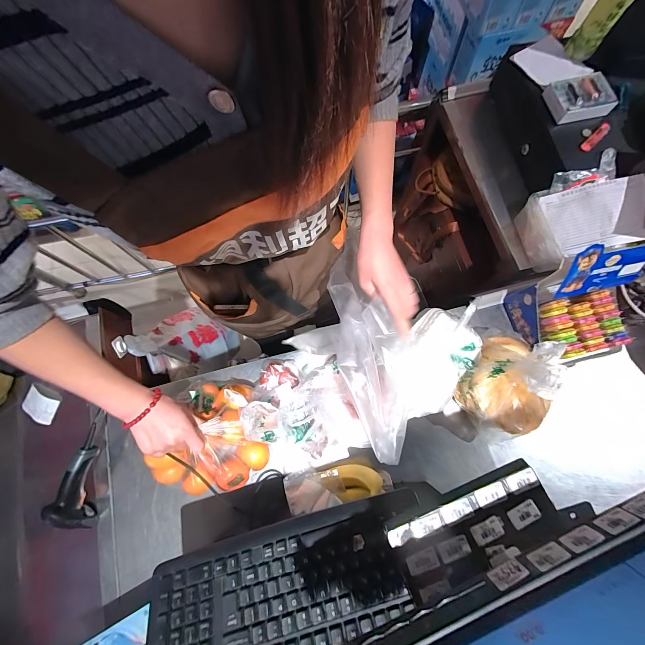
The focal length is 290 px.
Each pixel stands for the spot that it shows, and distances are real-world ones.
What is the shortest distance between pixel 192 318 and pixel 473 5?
1433mm

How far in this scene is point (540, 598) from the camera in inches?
9.40

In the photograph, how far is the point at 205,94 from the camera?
0.622 ft

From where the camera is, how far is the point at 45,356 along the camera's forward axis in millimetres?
370

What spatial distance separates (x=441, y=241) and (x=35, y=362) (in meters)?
1.086

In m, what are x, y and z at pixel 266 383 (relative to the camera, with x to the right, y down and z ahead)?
(-0.116, 0.126, 0.595)

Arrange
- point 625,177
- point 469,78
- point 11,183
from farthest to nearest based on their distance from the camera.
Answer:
point 469,78 → point 625,177 → point 11,183

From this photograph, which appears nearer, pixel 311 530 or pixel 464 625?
pixel 464 625

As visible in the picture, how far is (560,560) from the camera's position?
0.259 metres

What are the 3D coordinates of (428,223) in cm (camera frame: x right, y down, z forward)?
(40.5, -38.0, 110.5)

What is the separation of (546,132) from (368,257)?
24.44 inches

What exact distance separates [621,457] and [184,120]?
975mm

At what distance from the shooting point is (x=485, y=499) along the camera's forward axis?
0.353 m

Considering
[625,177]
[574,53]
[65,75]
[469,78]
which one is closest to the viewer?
[65,75]

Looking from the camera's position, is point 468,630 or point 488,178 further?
point 488,178

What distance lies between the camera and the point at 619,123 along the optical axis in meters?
0.650

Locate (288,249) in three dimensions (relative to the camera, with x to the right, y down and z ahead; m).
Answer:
(-0.044, -0.094, 0.371)

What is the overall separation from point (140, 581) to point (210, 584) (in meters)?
0.282

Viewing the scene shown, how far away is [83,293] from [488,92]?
203.4cm

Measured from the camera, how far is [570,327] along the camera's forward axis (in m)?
0.580

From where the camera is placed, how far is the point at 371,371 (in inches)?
16.12

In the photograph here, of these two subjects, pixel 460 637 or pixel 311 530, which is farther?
pixel 311 530

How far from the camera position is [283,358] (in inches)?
25.68
